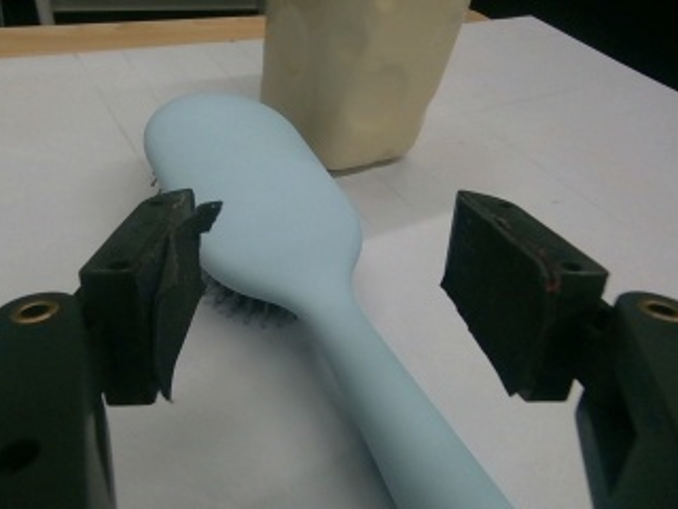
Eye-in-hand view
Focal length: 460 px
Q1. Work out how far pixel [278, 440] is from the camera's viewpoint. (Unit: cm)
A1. 15.4 centimetres

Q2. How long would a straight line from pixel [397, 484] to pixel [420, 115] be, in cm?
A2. 20.0 centimetres

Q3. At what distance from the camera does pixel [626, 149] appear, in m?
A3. 0.374 metres

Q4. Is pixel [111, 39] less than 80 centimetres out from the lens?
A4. yes

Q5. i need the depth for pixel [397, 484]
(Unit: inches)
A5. 5.3 inches

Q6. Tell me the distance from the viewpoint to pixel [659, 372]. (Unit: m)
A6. 0.065 metres

